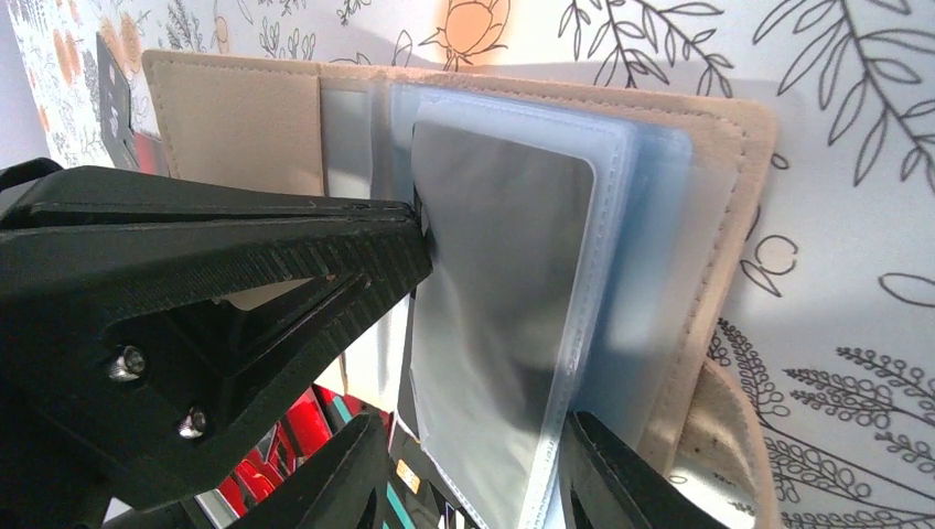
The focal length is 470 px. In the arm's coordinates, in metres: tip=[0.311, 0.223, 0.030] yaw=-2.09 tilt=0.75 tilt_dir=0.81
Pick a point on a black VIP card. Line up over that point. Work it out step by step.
Black VIP card: at (115, 87)
Going straight down, the gripper lands at: (513, 413)
Error right in the image ~ -0.314 m
Error up in the image ~ 0.091 m
Image right, in the arm's axes = (cos(yaw), sin(yaw)) = (cos(-2.09), sin(-2.09)) = (-0.496, -0.868)
Image up, in the arm's axes = (-sin(yaw), cos(yaw)) = (0.868, -0.496)
Move = error right * image right + error up * image up = -0.314 * (-0.496, -0.868) + 0.091 * (0.868, -0.496) = (0.235, 0.227) m
New position = tip + move = (0.311, 0.223) + (0.235, 0.227) = (0.546, 0.450) m
Length of the move = sqrt(0.235**2 + 0.227**2) = 0.327 m
Lined up before moving (within 0.02 m)? 0.327 >= 0.02, so no
